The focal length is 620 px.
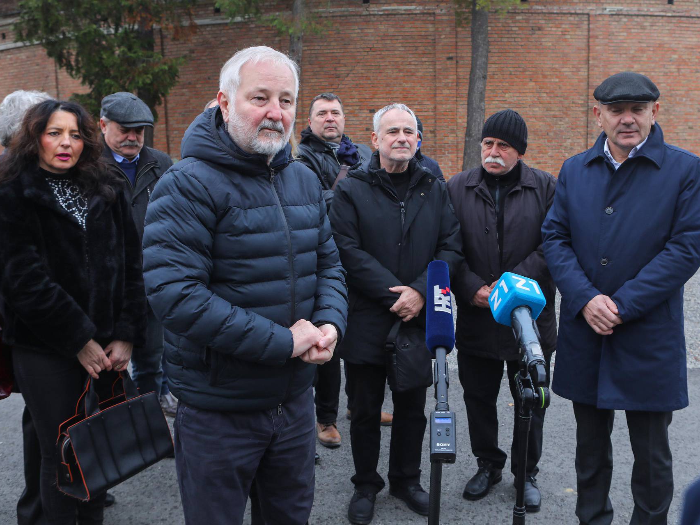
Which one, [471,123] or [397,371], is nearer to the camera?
[397,371]

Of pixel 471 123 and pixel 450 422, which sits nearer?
pixel 450 422

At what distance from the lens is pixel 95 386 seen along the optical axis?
3.08m

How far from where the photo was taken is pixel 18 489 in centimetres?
384

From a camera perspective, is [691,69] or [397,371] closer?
[397,371]

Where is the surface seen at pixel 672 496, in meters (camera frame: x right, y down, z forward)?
(1.57, 1.14, 3.01)

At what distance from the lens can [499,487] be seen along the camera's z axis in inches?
150

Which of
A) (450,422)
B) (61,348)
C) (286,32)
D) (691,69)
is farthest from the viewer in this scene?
(691,69)

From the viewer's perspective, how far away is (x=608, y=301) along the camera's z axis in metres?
2.98

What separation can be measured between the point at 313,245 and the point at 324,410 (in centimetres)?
237

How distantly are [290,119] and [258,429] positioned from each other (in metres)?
1.22

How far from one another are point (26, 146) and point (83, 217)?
41 cm

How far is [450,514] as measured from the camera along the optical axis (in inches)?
139

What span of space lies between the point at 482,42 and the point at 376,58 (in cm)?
299

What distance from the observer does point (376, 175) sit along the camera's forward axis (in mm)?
3535

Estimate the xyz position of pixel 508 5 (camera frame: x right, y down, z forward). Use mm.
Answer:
(3530, -5735, 13765)

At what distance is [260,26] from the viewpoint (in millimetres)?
16548

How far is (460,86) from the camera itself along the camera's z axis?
54.4ft

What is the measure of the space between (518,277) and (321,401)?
269cm

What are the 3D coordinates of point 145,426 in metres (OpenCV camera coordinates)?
(-0.99, 0.80, 3.00)

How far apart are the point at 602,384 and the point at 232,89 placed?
2.21 m

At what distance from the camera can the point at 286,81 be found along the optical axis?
2377mm

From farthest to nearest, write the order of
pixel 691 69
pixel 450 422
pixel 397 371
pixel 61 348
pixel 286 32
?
pixel 691 69
pixel 286 32
pixel 397 371
pixel 61 348
pixel 450 422
